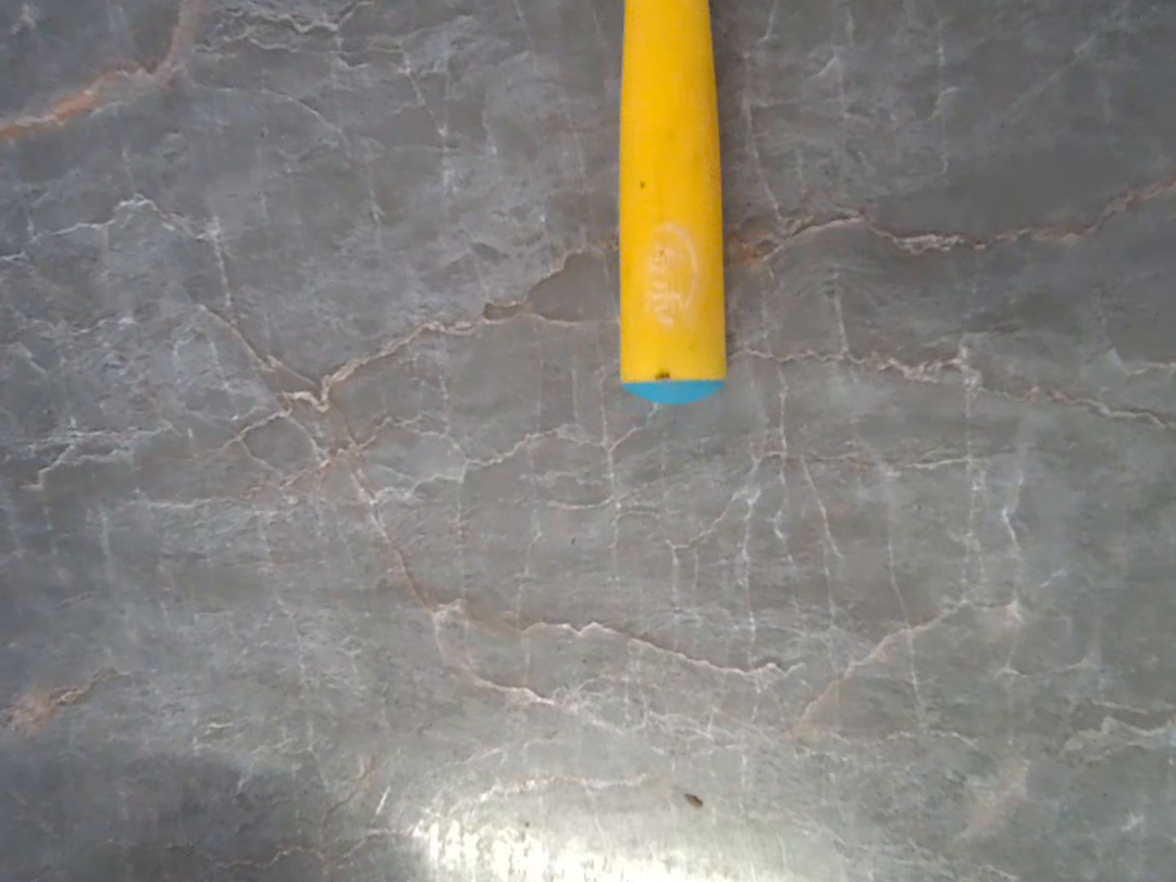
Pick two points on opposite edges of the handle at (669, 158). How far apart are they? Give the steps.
Physical size ≈ 2.1 cm
Opposite edges: (620, 159), (719, 158)
Apparent size = sqrt((719 - 620)^2 + (159 - 158)^2) = 99 px
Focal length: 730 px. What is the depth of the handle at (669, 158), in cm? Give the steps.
Depth = focal length * physical size / apparent size = 730 * 2.1 / 99 = 15.5 cm
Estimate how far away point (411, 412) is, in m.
0.204
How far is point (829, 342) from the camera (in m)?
0.179
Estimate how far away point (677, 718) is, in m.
0.203
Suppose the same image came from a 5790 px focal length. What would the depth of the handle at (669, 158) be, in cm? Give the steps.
Depth = focal length * physical size / apparent size = 5790 * 2.1 / 99 = 122.8 cm
